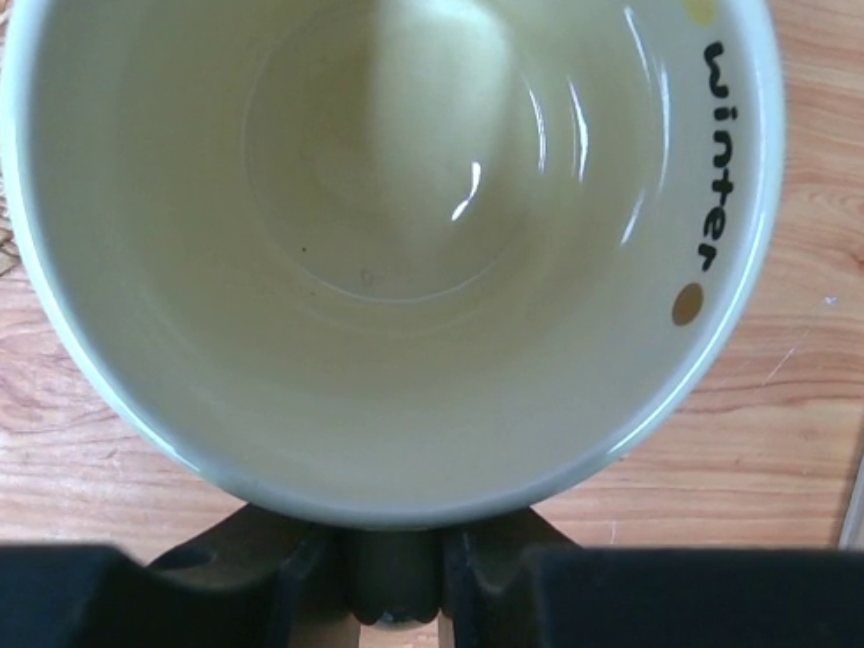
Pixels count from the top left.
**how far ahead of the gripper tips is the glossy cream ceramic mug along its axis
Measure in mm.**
That'd be 41 mm.

